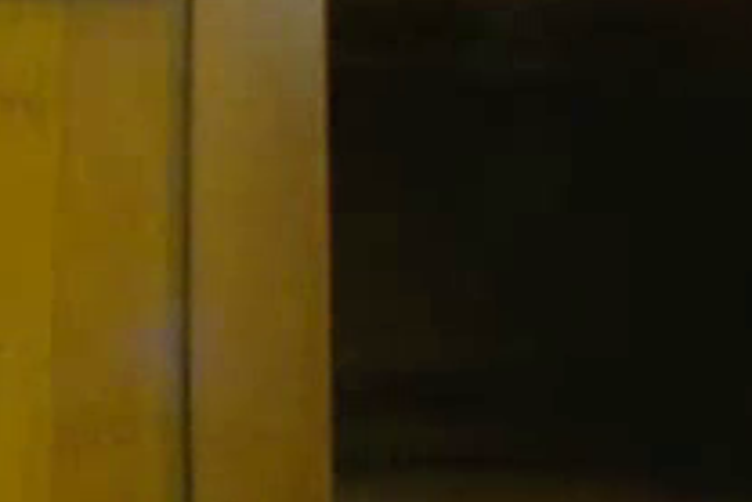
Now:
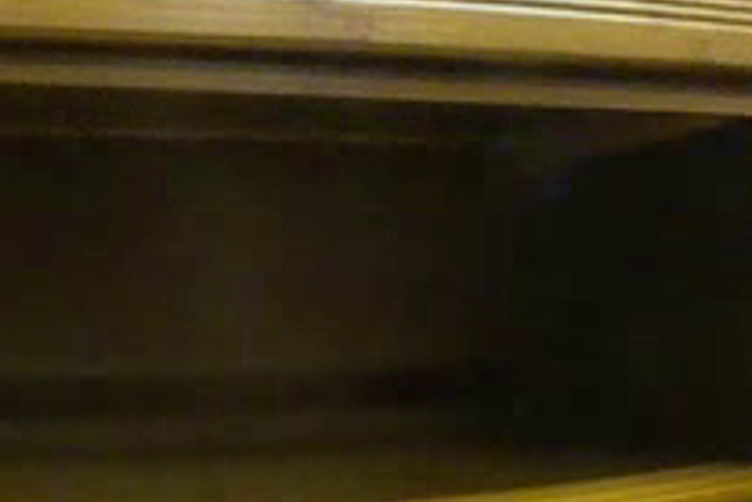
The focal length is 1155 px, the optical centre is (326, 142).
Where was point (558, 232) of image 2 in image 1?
[675, 185]
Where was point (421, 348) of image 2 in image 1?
[492, 337]
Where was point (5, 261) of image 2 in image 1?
out of view
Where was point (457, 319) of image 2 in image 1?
[541, 300]
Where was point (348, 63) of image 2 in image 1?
out of view
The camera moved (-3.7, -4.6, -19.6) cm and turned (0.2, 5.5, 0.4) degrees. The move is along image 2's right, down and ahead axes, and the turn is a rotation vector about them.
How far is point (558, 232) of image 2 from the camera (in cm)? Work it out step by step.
Match in image 1: (675, 185)
Lens distortion: too large to triangulate
Depth ~ 81.1 cm
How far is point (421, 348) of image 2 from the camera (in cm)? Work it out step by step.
Match in image 1: (492, 337)
Lens distortion: too large to triangulate
Depth ~ 82.6 cm
